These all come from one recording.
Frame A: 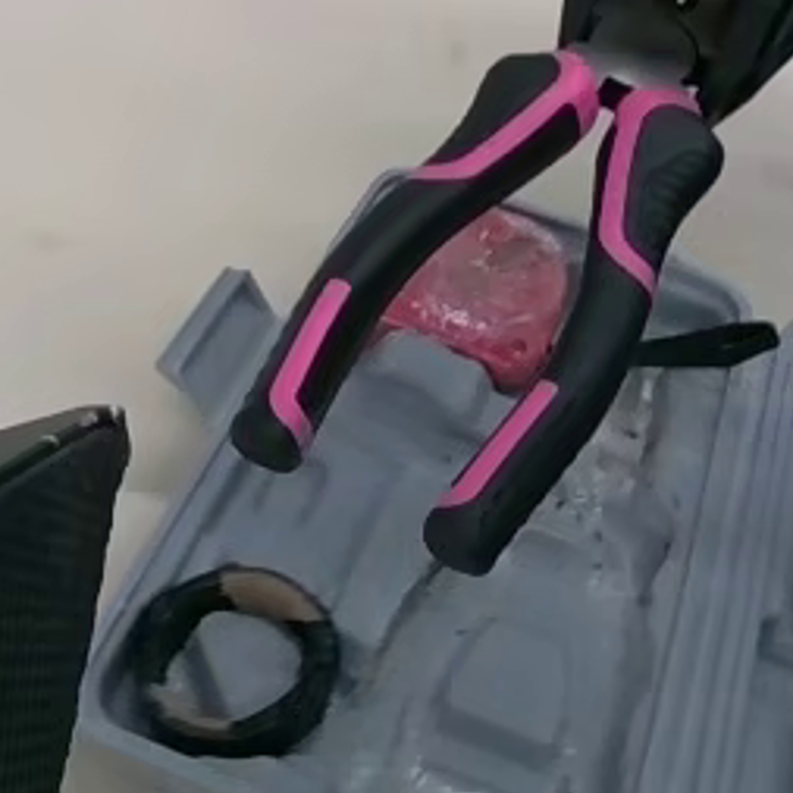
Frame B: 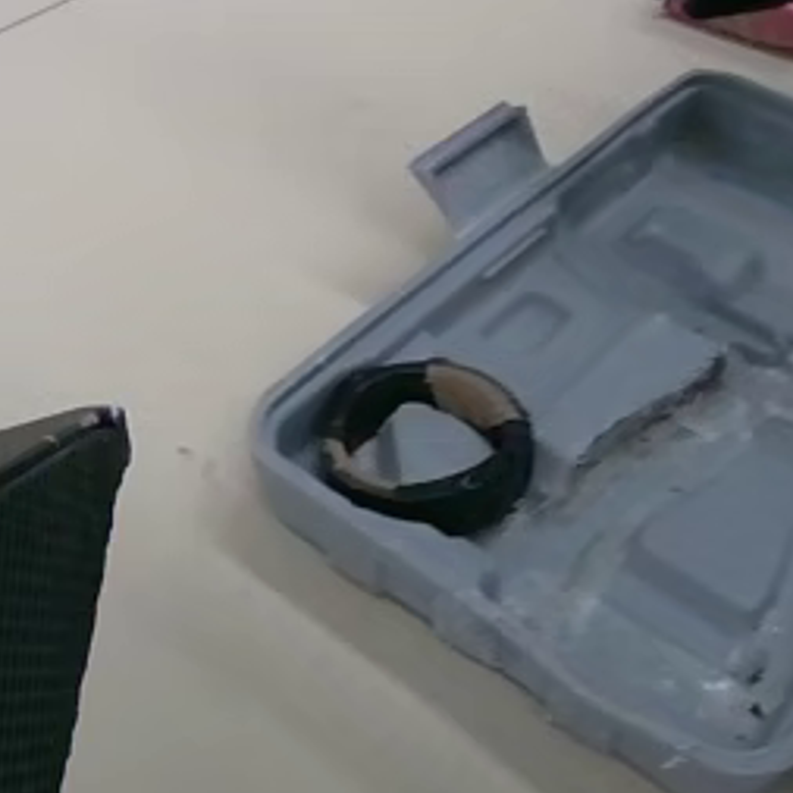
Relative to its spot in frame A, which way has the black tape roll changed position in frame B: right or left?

right

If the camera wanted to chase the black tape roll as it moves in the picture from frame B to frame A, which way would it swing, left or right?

left

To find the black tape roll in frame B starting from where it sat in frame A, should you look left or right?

right

